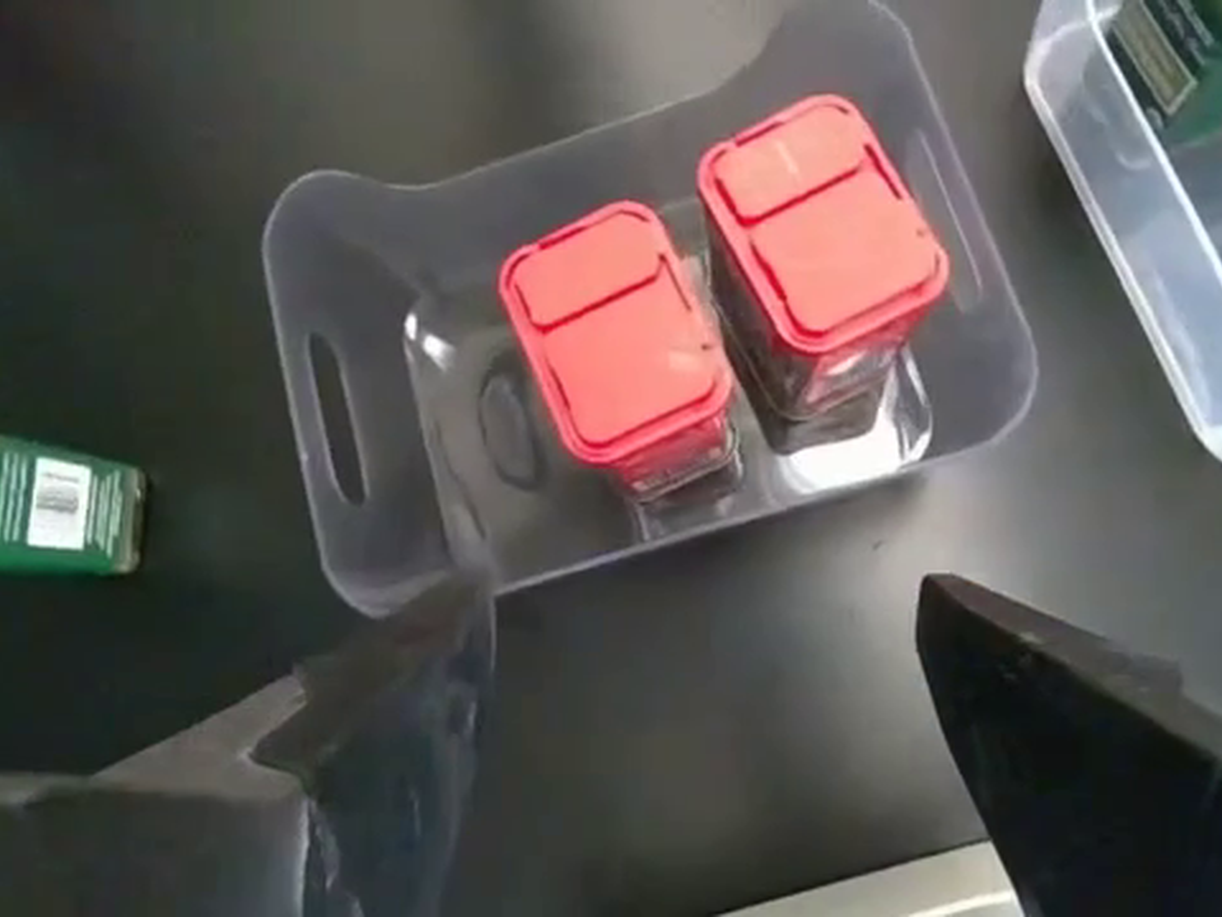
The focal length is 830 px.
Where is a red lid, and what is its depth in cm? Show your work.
Location: (813, 207)
Edge pixels: (761, 125), (882, 328)
Span in pixels = √((882 − 761)² + (328 − 125)²) = 236 px
Actual span ≈ 6.6 cm
Depth = focal length × actual span ÷ span in pixels = 830 × 6.6 ÷ 236 = 23.2 cm
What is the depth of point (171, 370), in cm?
34.9
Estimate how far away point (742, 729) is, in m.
0.288
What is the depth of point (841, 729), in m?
0.283
